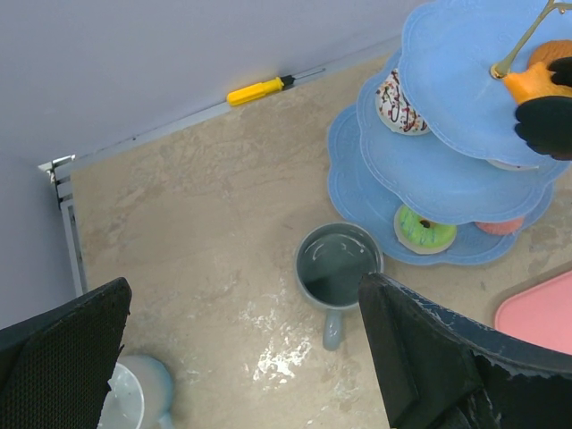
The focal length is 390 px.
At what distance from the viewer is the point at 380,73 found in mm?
397

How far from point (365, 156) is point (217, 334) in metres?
0.276

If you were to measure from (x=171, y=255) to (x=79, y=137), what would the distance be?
0.225 metres

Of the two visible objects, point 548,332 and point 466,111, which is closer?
point 466,111

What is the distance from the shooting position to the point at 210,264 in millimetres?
493

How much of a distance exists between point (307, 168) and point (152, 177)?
0.218m

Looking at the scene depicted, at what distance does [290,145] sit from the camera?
52.0 cm

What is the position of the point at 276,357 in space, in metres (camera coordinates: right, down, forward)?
(-0.012, 0.171, 0.455)

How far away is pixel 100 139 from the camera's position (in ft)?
1.842

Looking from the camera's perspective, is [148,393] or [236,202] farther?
[236,202]

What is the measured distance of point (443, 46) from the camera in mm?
304

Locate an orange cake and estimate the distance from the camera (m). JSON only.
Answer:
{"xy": [533, 84], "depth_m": 0.208}

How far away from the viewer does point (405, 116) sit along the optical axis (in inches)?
14.52

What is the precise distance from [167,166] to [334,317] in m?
0.313

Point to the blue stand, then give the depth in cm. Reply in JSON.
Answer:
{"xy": [439, 170], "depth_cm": 37.9}

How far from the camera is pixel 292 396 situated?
0.442 m

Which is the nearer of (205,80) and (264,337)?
(264,337)

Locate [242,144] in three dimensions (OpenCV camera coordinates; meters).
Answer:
(-0.060, -0.097, 0.530)

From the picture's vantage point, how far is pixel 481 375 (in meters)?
0.071
